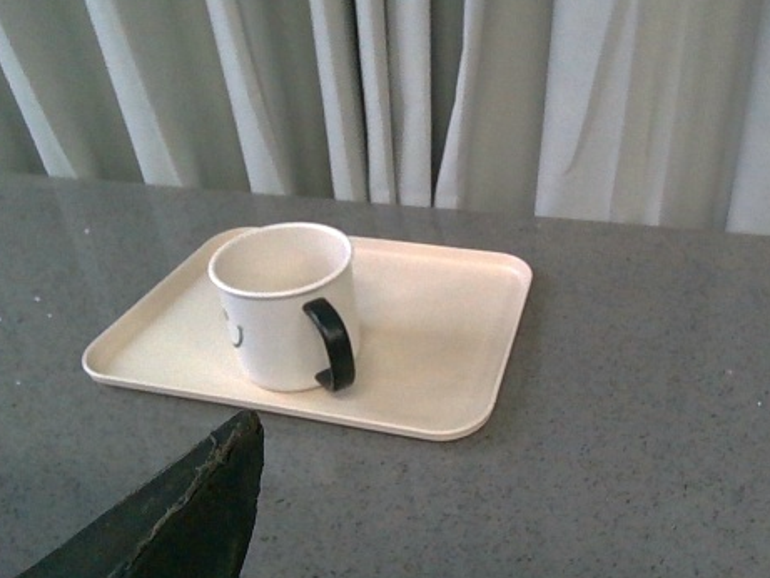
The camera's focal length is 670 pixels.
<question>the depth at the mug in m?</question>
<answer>0.500m</answer>
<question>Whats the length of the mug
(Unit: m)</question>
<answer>0.122m</answer>
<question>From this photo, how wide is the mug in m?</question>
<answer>0.082m</answer>
